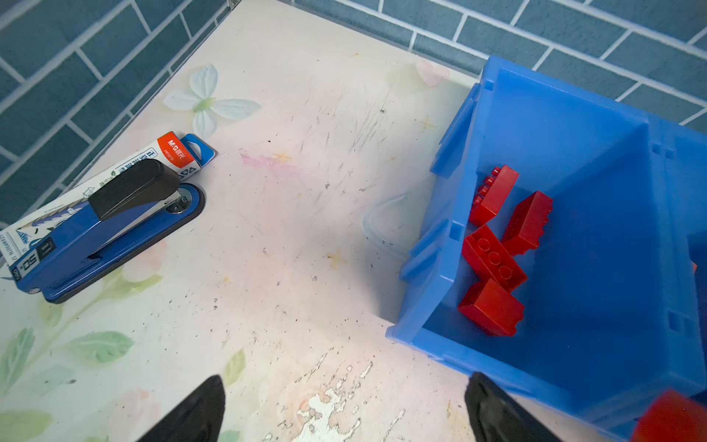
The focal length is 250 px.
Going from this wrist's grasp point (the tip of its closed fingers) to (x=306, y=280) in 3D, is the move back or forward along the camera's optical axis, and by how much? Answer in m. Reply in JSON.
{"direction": "forward", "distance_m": 0.159}

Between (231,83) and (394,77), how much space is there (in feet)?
0.752

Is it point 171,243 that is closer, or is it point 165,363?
point 165,363

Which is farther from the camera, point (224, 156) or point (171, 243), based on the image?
point (224, 156)

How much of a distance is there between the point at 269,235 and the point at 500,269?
24.3 centimetres

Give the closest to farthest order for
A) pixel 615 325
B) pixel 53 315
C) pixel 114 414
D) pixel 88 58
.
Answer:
pixel 615 325 → pixel 114 414 → pixel 53 315 → pixel 88 58

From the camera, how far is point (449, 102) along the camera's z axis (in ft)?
1.170

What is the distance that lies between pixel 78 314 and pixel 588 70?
0.660 meters

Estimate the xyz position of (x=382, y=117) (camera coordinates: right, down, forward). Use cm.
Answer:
(5.1, -15.1, 33.6)

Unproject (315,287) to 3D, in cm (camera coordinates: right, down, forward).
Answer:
(-3.1, 4.9, 25.2)

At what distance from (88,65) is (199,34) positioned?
0.185 metres

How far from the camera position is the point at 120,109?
347mm

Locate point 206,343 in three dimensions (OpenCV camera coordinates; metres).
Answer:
(-0.127, 0.091, 0.227)

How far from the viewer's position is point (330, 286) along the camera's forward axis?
25.4cm

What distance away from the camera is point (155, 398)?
21.0 cm

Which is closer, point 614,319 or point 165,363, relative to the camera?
point 614,319

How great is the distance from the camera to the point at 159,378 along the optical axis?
21.5cm

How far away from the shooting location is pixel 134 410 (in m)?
0.206

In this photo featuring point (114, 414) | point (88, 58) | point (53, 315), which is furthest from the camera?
point (88, 58)

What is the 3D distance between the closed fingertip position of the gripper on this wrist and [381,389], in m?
0.158

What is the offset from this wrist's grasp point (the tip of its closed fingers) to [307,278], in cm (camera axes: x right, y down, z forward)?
(-3.9, -1.0, 15.9)

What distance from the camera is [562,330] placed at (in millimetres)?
217

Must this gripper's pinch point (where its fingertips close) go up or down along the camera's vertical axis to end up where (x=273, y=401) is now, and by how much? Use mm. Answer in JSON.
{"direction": "down", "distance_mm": 84}

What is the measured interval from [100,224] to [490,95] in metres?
0.343

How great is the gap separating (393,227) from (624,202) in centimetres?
19.5

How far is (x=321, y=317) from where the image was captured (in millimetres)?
243

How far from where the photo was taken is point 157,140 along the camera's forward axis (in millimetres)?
275
